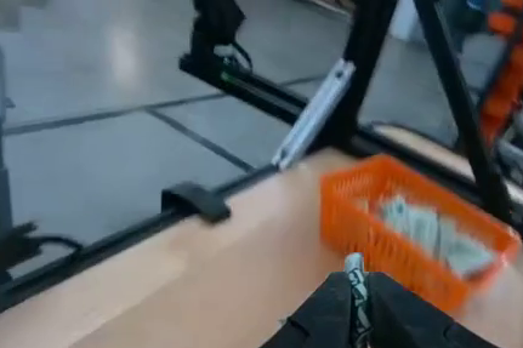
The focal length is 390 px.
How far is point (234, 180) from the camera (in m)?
0.394
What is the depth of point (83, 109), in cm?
210.0
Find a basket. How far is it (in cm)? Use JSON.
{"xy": [413, 244], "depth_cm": 28.8}
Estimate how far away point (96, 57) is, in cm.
272.9
